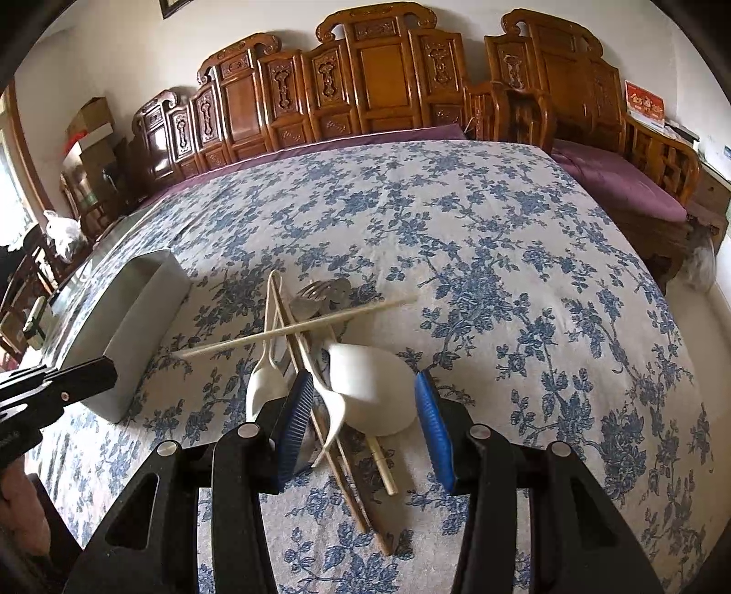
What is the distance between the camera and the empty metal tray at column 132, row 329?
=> 0.209 m.
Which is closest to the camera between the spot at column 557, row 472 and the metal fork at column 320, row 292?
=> The spot at column 557, row 472.
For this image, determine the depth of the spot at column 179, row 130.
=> 1.131 m.
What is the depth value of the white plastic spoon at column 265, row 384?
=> 0.170 m.
